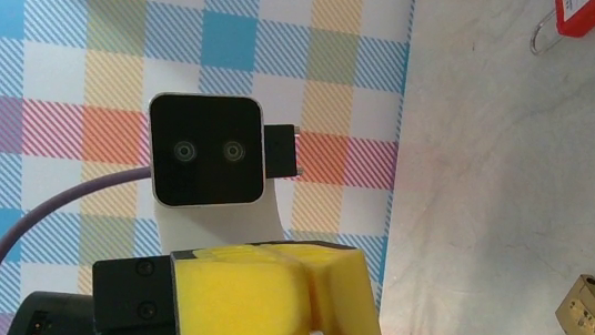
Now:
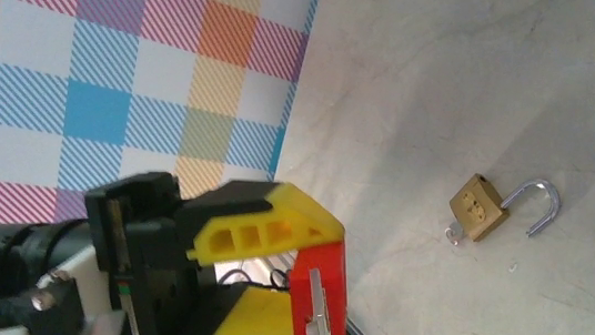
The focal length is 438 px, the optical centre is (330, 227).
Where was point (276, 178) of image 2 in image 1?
[384, 289]
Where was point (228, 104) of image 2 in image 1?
[329, 222]
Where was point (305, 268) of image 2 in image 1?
moved
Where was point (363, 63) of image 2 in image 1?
[447, 162]
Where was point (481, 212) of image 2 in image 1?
out of view
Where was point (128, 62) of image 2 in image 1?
hidden
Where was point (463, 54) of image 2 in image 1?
[544, 136]
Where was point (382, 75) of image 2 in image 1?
[466, 172]
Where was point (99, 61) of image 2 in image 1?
hidden
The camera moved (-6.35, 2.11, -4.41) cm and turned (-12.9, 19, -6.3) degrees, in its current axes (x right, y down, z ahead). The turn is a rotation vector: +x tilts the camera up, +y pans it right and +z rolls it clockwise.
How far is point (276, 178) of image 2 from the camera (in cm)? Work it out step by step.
In image 1: (384, 289)
Lens distortion: small
With the camera's turn undone = (384, 289) rotated by (12.9, -19, 6.3) degrees = (235, 187)
Disparity in x = 235 − 276 = -41 px
Pixels from centre = 235 − 330 = -95 px
Depth = (focal length × move right − pixels from centre × move ahead) / disparity = (438 × (-6.35) − (-95) × (-4.41)) / (-41) = (-2781.3 − 418.95) / (-41) = -3200.25 / (-41) = 78.1 cm
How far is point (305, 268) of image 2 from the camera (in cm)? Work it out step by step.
In image 1: it moved, so can't triangulate
Estimated depth ≈ 17.0 cm
